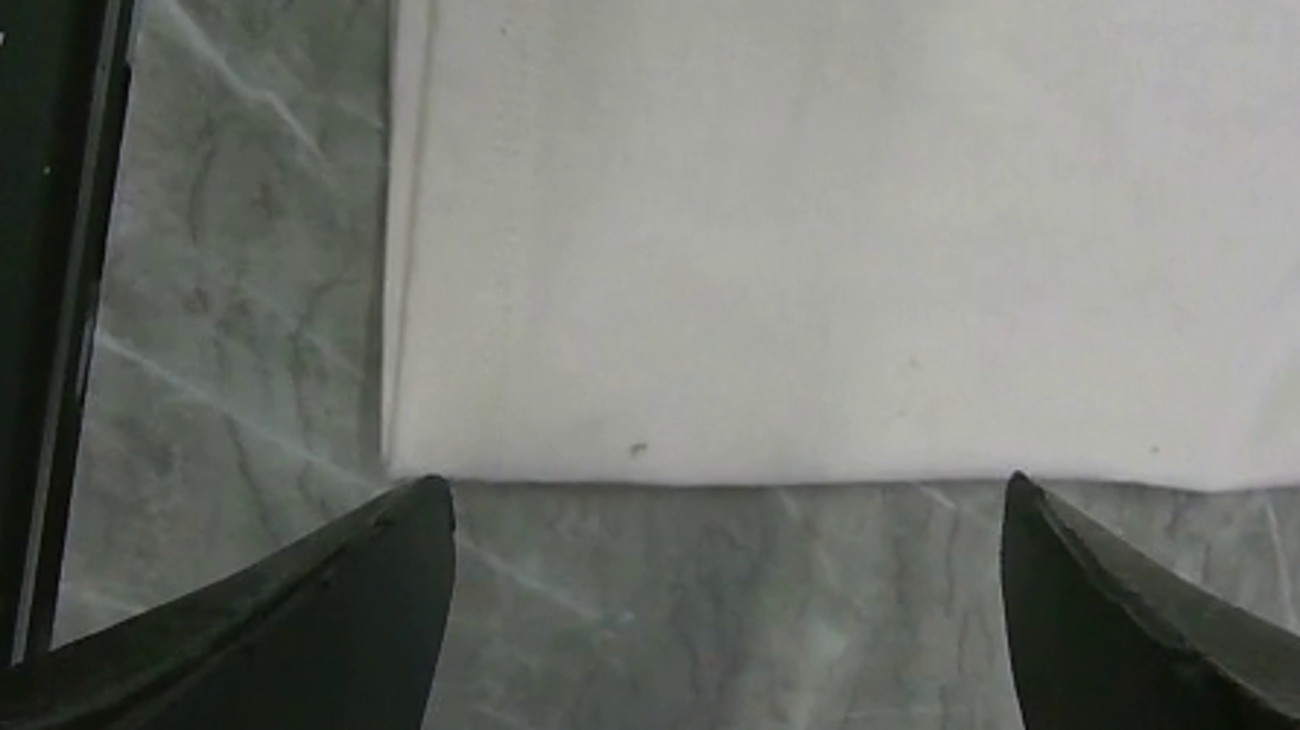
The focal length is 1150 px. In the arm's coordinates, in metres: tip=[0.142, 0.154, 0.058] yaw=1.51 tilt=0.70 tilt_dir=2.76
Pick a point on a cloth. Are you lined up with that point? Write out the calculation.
Cloth: pixel (983, 71)
Going straight down, the gripper lands at: (658, 409)
Offset right in the image ≈ 0.058 m
Offset up in the image ≈ 0.057 m
Image right, in the arm's axes = (cos(yaw), sin(yaw)) = (cos(1.51), sin(1.51)) = (0.061, 0.998)
Image up, in the arm's axes = (-sin(yaw), cos(yaw)) = (-0.998, 0.061)
Move = offset right · image right + offset up · image up = 0.058 · (0.061, 0.998) + 0.057 · (-0.998, 0.061) = (-0.053, 0.061) m
Target = tip + move = (0.142, 0.154) + (-0.053, 0.061) = (0.089, 0.215) m
Length of the move = √((-0.053)² + 0.061²) = 0.081 m
Lined up (within 0.02 m)? 0.081 ≥ 0.02, so no
